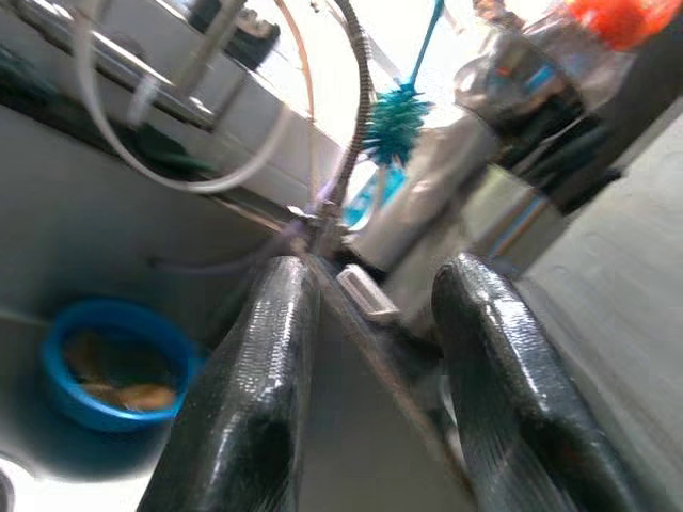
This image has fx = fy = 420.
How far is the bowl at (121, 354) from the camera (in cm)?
47.5
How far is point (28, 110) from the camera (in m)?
0.358
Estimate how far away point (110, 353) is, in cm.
47.9
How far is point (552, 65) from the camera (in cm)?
50.2
